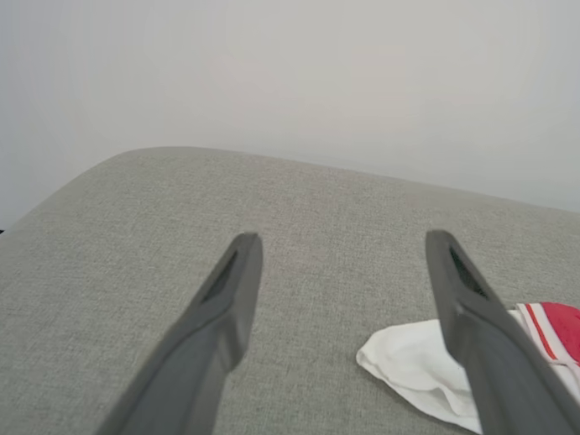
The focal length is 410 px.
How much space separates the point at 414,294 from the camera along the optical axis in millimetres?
270

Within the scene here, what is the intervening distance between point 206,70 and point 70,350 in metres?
0.399

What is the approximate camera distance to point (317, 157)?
58.8cm

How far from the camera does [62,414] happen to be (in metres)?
0.218

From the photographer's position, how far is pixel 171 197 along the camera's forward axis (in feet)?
1.184

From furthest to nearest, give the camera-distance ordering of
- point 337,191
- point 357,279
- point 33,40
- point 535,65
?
point 33,40 → point 535,65 → point 337,191 → point 357,279

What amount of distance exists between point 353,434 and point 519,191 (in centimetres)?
48.5

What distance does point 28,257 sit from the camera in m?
0.305

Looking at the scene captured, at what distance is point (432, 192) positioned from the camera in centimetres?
37.4

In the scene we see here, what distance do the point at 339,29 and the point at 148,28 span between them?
0.793 feet

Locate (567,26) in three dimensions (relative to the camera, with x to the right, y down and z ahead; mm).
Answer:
(324, -223, 420)

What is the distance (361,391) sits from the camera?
8.66 inches

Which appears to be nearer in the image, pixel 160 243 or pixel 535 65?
pixel 160 243

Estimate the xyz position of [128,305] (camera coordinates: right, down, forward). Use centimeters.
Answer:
(-9.6, 5.2, 26.8)

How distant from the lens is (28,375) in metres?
0.235

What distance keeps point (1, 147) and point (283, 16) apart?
50.5 cm

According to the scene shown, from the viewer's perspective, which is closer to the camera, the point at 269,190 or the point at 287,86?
the point at 269,190

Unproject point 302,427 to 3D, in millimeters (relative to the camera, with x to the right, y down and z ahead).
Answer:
(6, 101, 208)

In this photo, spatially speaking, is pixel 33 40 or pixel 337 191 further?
pixel 33 40

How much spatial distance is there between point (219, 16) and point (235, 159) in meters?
0.205

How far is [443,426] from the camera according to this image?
204 mm

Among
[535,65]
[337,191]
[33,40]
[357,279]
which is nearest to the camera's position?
[357,279]

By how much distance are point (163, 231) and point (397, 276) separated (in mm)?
175
